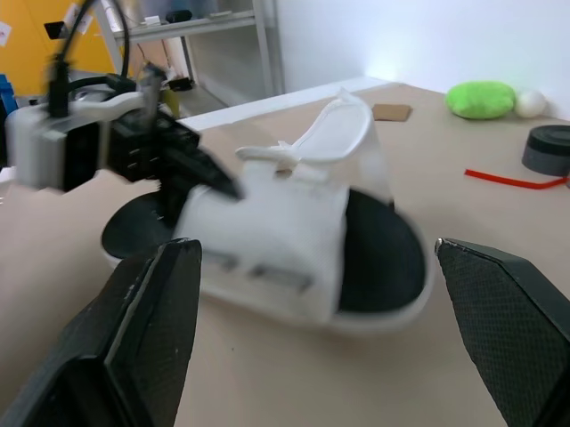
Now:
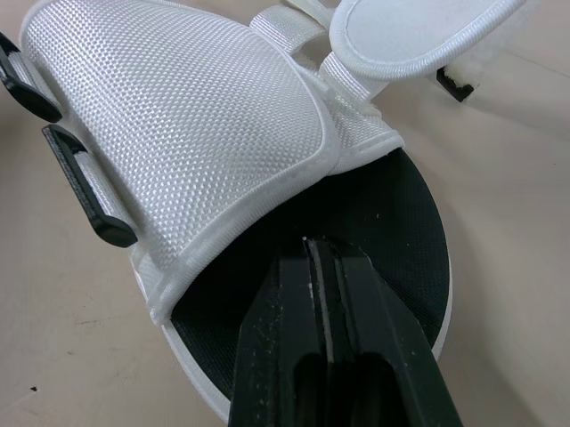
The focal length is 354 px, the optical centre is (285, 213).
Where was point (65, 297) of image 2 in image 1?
out of view
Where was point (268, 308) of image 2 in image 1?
on the gripper
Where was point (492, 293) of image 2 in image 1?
out of view
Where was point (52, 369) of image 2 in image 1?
out of view
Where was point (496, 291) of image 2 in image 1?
out of view
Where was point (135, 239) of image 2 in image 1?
on the gripper
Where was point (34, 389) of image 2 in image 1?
out of view
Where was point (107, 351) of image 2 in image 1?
out of view
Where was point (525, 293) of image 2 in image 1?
out of view
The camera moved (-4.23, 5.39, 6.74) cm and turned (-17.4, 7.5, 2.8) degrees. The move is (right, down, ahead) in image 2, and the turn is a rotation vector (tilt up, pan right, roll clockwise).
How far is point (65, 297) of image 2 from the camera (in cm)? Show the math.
Match in image 1: out of view, so can't triangulate
Depth by eye ≈ 12.4 cm
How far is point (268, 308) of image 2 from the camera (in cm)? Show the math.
Match in image 1: it moves with the camera, so can't triangulate
Depth by eye ≈ 6.4 cm
